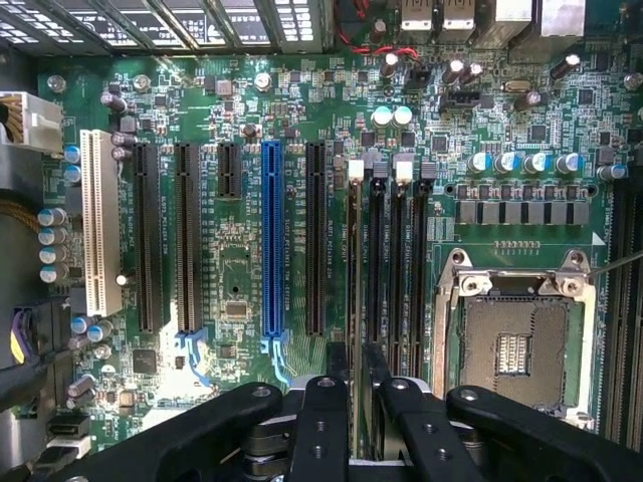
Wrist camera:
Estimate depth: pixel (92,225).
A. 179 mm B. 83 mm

A

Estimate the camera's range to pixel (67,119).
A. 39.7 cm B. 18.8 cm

B

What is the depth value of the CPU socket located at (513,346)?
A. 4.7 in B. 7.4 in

B

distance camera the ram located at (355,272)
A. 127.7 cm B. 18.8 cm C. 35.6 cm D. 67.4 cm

B

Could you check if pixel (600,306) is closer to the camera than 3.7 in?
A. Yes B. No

B

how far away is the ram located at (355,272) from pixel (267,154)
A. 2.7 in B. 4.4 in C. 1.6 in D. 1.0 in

A

